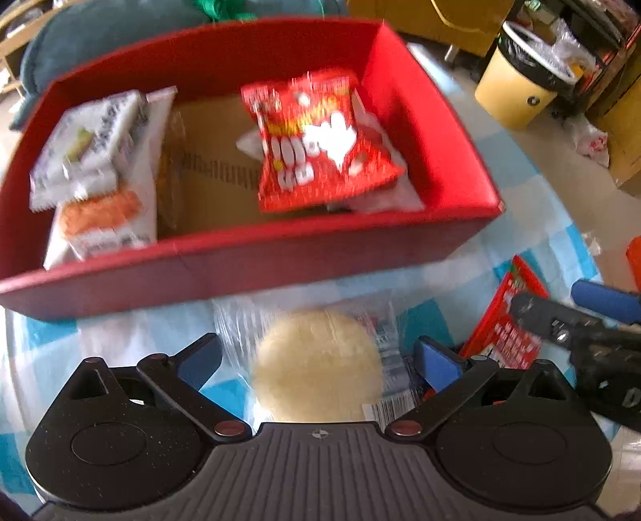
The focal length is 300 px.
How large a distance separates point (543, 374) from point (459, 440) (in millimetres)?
46

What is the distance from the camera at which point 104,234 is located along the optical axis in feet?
0.37

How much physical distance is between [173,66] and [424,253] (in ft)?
0.75

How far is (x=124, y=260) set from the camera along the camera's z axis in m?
0.10

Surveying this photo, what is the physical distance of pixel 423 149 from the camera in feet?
0.57

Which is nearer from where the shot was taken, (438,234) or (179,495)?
(179,495)

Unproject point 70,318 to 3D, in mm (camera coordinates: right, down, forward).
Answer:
(-164, 31, 144)

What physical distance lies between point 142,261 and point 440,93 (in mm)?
178

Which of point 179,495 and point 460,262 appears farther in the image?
point 460,262

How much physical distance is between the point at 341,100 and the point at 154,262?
0.13 meters

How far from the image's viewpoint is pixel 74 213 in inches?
4.33

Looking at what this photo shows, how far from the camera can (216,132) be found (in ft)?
0.65

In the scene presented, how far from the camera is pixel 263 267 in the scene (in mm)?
131

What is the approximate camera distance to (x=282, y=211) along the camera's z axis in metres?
0.18

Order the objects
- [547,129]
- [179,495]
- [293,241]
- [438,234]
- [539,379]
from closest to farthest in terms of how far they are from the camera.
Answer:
[179,495], [539,379], [293,241], [438,234], [547,129]

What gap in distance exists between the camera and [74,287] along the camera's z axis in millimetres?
103

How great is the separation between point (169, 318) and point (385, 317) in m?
0.12

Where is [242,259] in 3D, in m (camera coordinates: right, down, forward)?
(-0.031, -0.004, 0.119)

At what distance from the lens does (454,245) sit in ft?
0.52

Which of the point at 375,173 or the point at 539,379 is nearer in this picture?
the point at 539,379

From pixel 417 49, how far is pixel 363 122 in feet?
0.62

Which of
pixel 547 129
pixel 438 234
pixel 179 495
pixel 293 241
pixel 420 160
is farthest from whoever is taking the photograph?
pixel 547 129

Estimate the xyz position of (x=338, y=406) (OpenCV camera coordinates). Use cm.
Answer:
(0.8, 5.6, 11.5)
